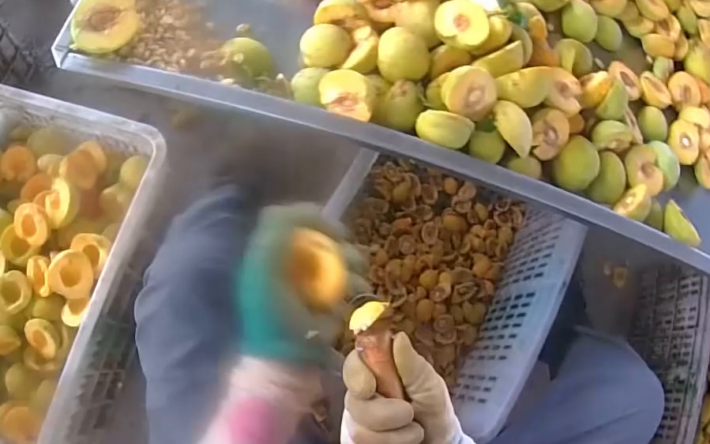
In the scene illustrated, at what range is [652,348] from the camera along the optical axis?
2.996 ft

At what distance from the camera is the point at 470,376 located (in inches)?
29.71

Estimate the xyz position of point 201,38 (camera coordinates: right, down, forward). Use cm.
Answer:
(-16.7, -21.2, 50.6)

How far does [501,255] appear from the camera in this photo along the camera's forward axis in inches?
36.60

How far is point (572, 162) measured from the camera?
1.774ft

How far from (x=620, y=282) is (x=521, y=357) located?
53.9 centimetres

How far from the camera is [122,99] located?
3.134 ft

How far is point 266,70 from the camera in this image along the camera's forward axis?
0.496 metres

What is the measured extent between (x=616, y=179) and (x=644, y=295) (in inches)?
23.70

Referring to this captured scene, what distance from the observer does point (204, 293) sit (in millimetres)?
422

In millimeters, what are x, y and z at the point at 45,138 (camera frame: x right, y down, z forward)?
(-485, -139, 650)

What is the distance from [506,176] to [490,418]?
33.4 cm

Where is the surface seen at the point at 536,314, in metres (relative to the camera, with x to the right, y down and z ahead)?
(0.278, 0.133, 0.685)

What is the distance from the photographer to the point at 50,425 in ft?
1.610

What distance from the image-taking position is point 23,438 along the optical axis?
0.536 metres

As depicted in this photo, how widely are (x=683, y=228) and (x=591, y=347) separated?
21.0cm
